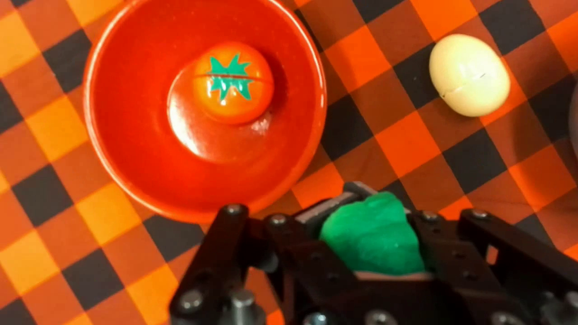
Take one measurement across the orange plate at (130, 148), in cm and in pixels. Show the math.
True span ≈ 16.3 cm
Opposite edges: (84, 111), (325, 111)
Span in pixels = 325 − 84 = 241 px
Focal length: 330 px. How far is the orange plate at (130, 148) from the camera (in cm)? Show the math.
Depth = focal length × true span / span in pixels = 330 × 16.3 / 241 = 22.3 cm
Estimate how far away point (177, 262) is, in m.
0.277
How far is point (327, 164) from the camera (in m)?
0.271
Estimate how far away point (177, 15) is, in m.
0.240
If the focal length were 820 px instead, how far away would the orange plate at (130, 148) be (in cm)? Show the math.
Depth = focal length × true span / span in pixels = 820 × 16.3 / 241 = 55.5 cm
